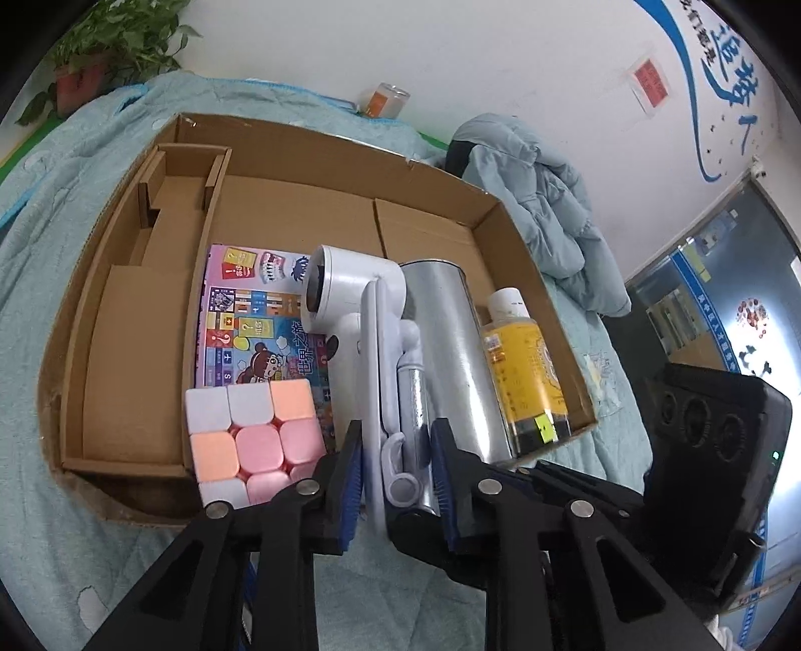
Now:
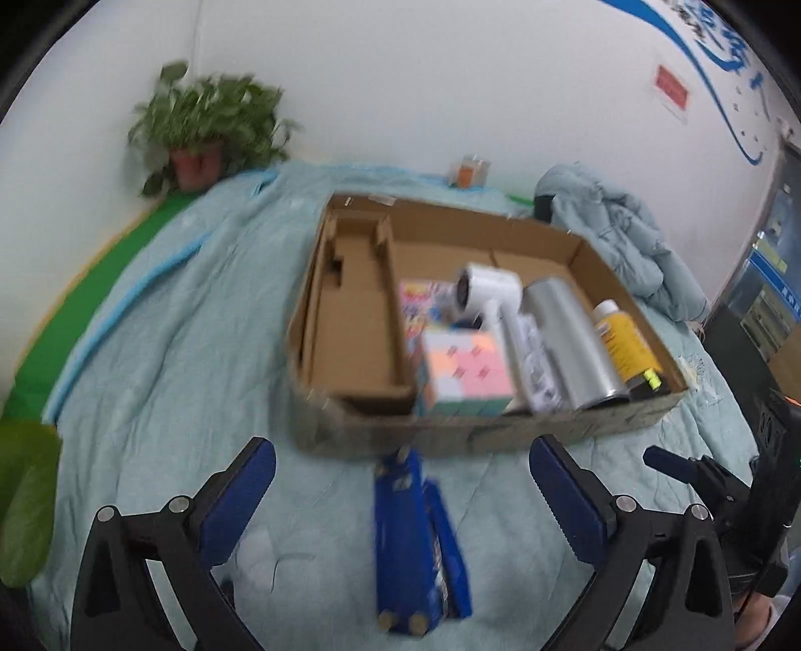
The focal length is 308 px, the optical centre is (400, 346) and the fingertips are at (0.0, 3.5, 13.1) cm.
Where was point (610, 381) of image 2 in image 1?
[488, 432]
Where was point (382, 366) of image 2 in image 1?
[162, 410]
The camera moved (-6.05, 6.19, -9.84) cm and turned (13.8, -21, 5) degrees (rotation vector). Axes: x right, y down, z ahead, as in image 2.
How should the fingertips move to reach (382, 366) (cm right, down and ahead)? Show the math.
Match in image 1: (162, 410)
Lens distortion: too large to triangulate
Depth ≈ 25.6 cm
Right of the camera = (x - centre x) × depth / focal length = (382 - 400) × 25.6 / 308 = -1.5 cm
Down from the camera = (y - centre y) × depth / focal length = (366 - 346) × 25.6 / 308 = 1.7 cm
Offset = (right, down, depth) - fingertips = (-1.5, 1.7, 25.6) - (0.0, 3.5, 13.1) = (-1.5, -1.8, 12.5) cm
Would the fingertips close on that exact spot? no
